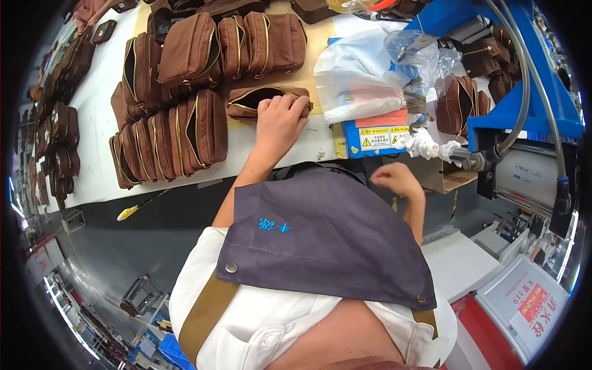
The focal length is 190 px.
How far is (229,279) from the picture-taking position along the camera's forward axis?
5.98 inches

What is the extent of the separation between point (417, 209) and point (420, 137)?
163 mm

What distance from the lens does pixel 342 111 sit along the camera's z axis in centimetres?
43.1

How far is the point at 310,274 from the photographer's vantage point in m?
0.164

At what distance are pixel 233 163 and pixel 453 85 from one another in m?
0.691

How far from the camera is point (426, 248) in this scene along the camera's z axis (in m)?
1.232

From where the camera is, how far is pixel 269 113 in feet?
1.097

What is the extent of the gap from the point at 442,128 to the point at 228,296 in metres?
0.672

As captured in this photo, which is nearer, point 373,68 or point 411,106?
point 411,106

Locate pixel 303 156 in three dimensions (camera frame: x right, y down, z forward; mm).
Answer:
(7, -63, 524)

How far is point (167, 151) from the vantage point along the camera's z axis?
395 mm

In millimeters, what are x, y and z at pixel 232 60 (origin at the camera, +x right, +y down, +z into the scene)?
(-155, -271, 352)

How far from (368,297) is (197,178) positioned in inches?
21.35

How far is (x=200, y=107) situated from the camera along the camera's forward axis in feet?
1.227

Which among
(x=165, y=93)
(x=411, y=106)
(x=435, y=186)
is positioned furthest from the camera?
(x=435, y=186)

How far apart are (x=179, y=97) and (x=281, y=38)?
0.306 m

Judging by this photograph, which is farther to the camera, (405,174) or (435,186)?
(435,186)

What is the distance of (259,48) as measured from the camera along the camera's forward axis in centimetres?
35.8

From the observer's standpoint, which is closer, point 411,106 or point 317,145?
point 411,106

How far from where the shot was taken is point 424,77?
407 millimetres

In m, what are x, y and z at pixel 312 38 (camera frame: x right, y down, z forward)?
(0.034, -0.408, 0.441)

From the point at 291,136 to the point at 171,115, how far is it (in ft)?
1.037

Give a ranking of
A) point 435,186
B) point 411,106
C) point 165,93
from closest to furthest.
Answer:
point 411,106
point 165,93
point 435,186
